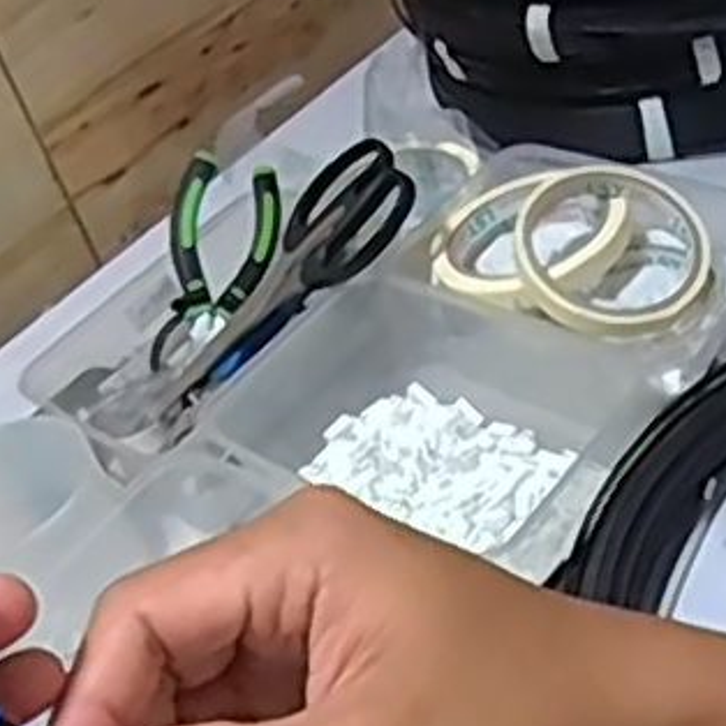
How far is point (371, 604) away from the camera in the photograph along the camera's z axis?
29.1 centimetres

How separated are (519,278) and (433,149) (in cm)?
17.8

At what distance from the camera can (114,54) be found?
3.181ft

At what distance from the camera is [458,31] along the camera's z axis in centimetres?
76.8

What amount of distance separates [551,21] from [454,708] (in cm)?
51.0

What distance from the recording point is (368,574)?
0.295 meters

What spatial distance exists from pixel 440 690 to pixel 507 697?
0.59 inches

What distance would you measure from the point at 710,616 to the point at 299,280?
248 mm

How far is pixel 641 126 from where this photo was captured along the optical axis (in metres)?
0.756

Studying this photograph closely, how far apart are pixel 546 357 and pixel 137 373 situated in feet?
0.687

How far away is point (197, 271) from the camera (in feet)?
2.280

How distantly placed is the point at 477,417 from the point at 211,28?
51.0 cm

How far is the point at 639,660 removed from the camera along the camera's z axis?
30.2cm

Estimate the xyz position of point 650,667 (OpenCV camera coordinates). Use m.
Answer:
(0.064, 0.068, 0.301)

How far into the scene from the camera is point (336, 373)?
2.237 feet

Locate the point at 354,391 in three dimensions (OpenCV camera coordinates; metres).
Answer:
(-0.003, 0.014, 0.683)

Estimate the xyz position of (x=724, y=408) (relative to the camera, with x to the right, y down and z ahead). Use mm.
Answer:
(157, 20, 575)

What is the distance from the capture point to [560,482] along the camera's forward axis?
588 mm
